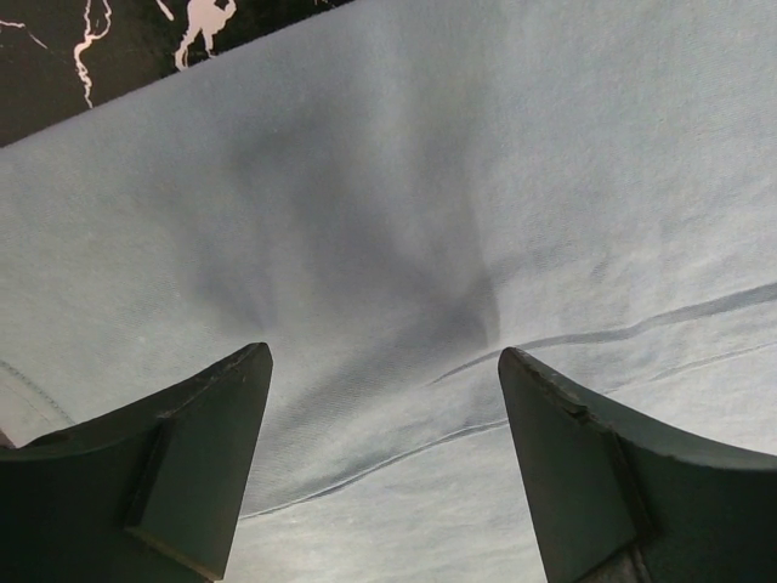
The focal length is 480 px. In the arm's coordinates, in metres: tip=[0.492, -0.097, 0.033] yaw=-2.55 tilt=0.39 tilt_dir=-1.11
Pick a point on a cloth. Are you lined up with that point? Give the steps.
Cloth: pixel (395, 191)
Spot straight below the gripper: (382, 327)
Offset right in the picture ≈ 0.004 m
Offset up in the picture ≈ 0.048 m
Picture right, in the arm's axes = (cos(yaw), sin(yaw)) = (cos(-2.55), sin(-2.55)) = (-0.830, -0.558)
Picture up, in the arm's axes = (-sin(yaw), cos(yaw)) = (0.558, -0.830)
Move = offset right × picture right + offset up × picture up = 0.004 × (-0.830, -0.558) + 0.048 × (0.558, -0.830) = (0.023, -0.042) m
Goal = tip + move = (0.492, -0.097) + (0.023, -0.042) = (0.515, -0.139) m
Length of the move = √(0.023² + (-0.042)²) = 0.048 m
Lined up (within 0.02 m)? 0.048 ≥ 0.02, so no
